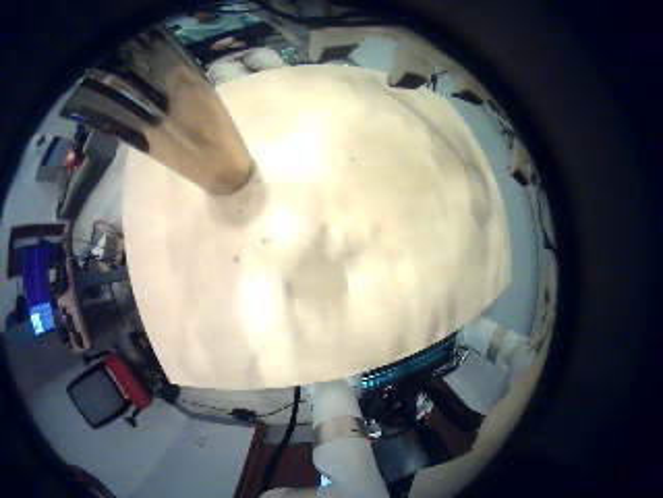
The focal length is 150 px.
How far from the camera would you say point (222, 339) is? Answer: 0.28 m.
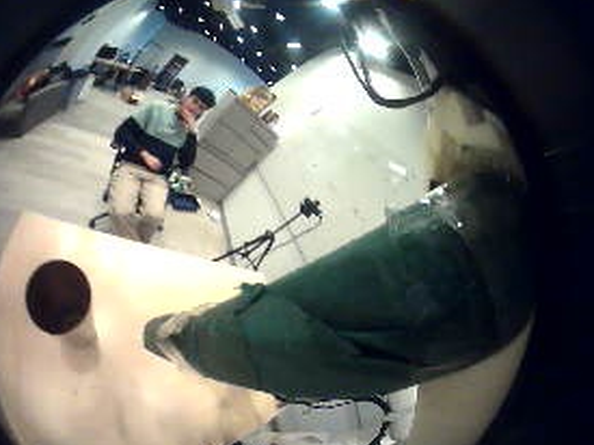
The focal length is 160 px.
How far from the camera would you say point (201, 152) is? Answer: 1.77 m.
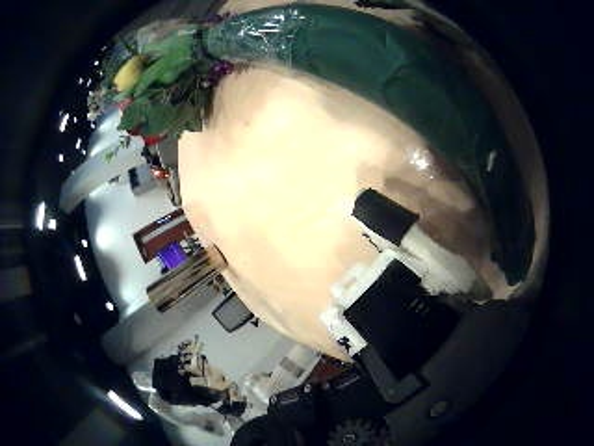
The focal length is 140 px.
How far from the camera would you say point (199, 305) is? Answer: 1.94 m.
